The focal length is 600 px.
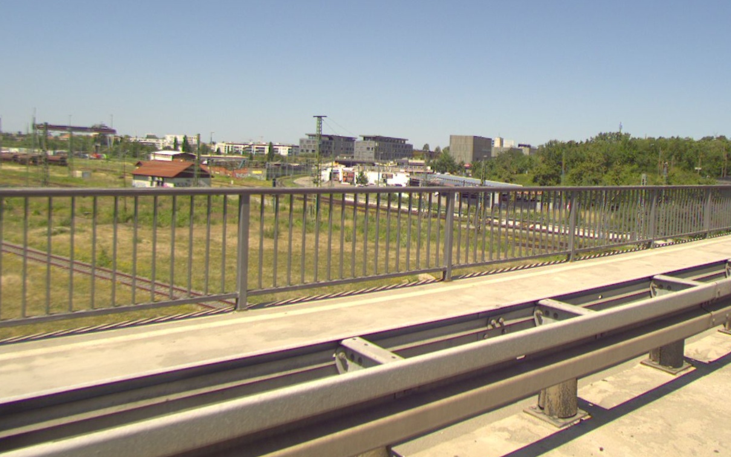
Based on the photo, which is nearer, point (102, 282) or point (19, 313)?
point (19, 313)

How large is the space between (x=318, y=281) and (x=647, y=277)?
3876 cm

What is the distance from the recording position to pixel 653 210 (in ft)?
30.5

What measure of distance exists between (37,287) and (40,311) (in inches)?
266

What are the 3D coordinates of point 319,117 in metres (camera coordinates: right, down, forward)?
(-5.73, -13.59, 76.28)

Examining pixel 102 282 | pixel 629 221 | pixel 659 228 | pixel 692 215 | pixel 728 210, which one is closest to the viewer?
pixel 629 221

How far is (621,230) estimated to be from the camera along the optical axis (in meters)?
8.67

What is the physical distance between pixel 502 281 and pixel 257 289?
739 inches

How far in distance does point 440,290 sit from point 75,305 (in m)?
23.3

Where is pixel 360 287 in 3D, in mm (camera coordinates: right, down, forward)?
(-273, 4045, 43560)

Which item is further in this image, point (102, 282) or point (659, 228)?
point (102, 282)

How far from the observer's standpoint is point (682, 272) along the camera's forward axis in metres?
7.31

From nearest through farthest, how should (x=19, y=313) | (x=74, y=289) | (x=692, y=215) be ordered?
(x=692, y=215)
(x=19, y=313)
(x=74, y=289)

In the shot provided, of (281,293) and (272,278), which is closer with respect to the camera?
(281,293)

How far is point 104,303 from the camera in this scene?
38.1m

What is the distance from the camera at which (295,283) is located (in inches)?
1759

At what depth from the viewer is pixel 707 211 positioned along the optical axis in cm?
1074

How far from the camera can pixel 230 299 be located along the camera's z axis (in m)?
41.6

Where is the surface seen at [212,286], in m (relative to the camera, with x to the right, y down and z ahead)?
(-10.60, 3.85, 43.89)

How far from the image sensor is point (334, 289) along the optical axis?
4265 centimetres

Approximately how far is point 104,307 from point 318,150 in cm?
4284

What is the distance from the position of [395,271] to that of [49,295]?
2449 cm

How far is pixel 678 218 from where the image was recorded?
32.3 feet
